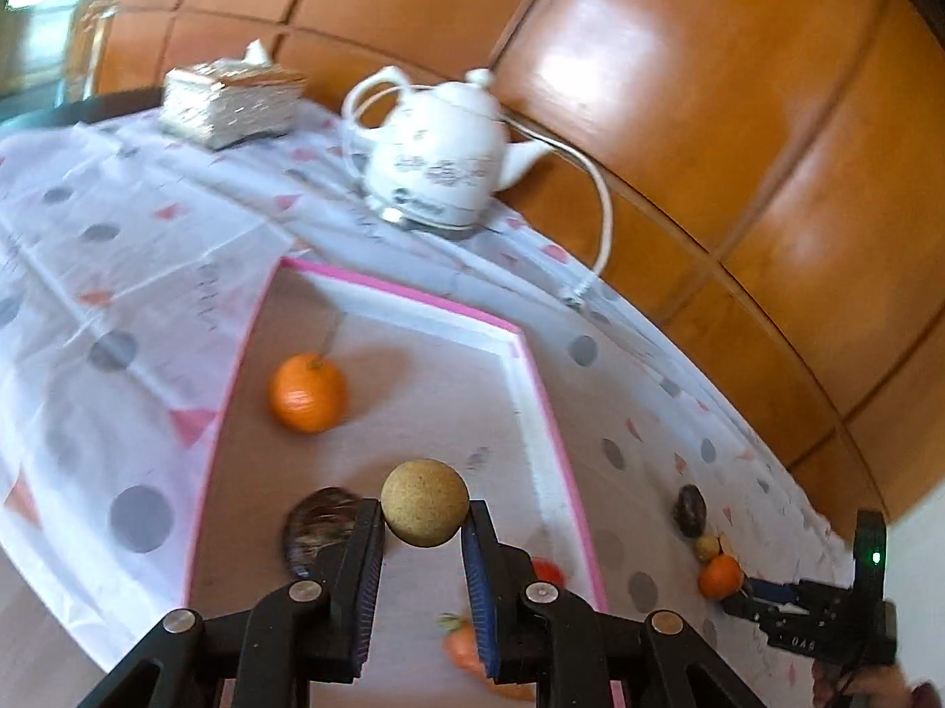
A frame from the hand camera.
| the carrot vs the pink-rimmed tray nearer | the carrot |
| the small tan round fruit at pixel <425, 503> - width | 2.4 cm |
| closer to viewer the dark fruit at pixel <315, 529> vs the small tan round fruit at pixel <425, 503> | the small tan round fruit |
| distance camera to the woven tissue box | 36.2 cm |
